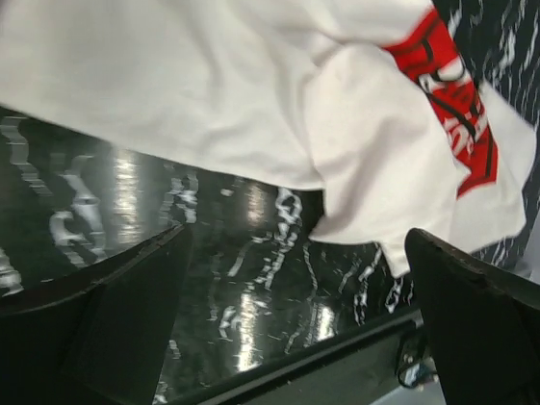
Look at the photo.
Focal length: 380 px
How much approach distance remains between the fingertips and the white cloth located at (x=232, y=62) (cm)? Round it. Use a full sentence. The gripper's remaining advance to be level with the white cloth located at (x=232, y=62) is 15 centimetres.
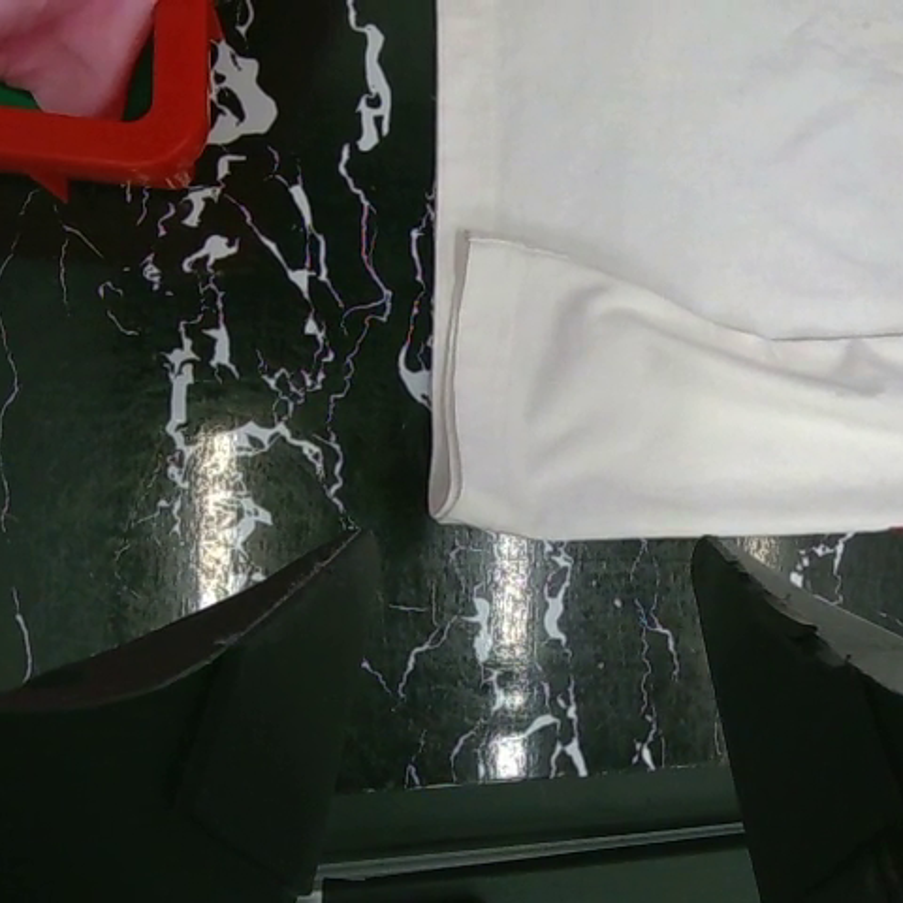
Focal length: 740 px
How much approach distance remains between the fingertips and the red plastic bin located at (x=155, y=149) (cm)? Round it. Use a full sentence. The gripper's remaining advance to be level with the red plastic bin located at (x=155, y=149) is 13 centimetres.
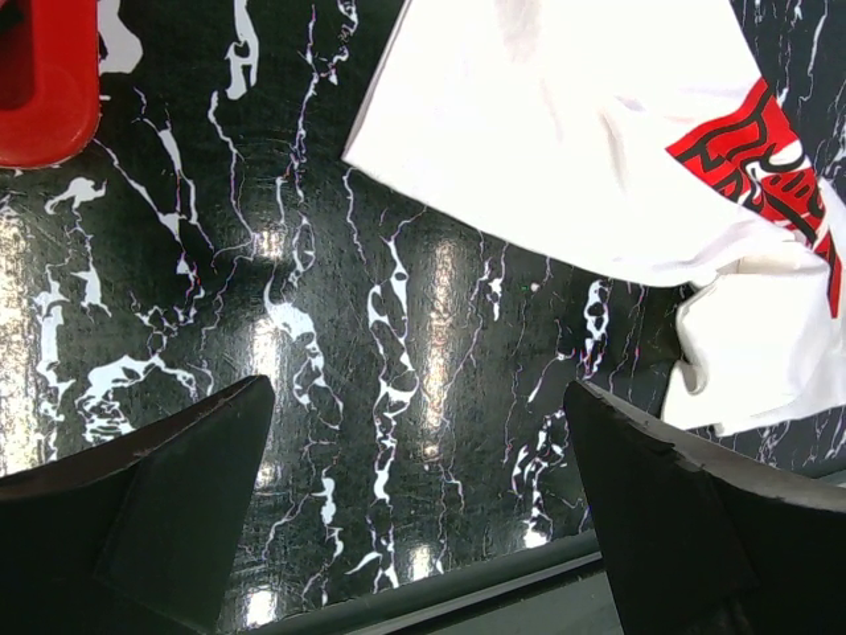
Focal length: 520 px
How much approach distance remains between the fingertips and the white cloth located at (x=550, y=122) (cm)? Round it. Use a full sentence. The gripper's remaining advance to be level with the white cloth located at (x=550, y=122) is 21 centimetres.
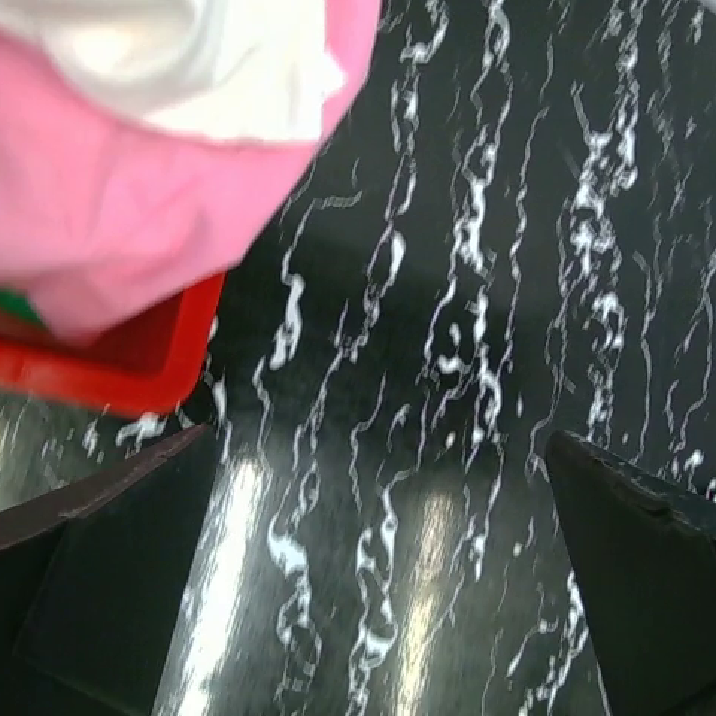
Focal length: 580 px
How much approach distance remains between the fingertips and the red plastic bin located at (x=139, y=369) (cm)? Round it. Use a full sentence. The gripper's remaining advance to be level with the red plastic bin located at (x=139, y=369) is 7 centimetres.
